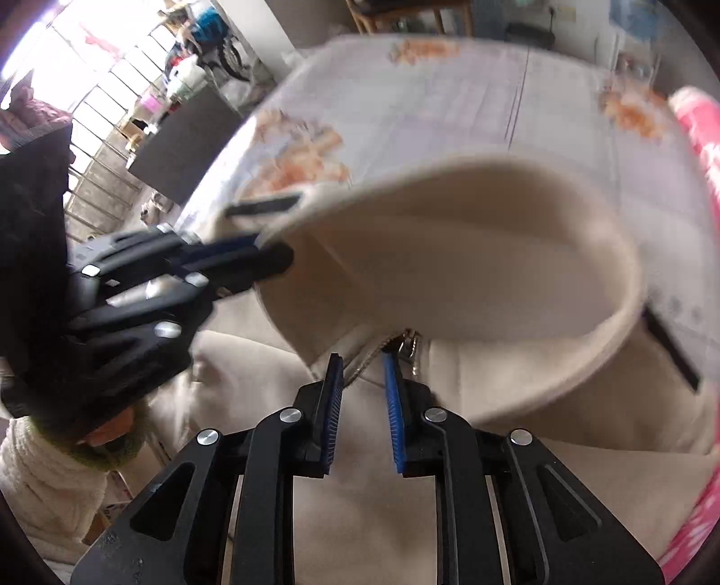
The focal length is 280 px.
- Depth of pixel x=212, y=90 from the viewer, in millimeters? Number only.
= 825
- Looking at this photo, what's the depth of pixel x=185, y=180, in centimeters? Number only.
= 109.7
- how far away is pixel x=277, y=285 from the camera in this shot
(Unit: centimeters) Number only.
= 12.4
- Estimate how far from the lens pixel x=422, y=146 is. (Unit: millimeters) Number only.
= 195
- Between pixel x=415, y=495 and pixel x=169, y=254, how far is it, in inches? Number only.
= 6.5
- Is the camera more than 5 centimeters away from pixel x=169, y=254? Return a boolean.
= true
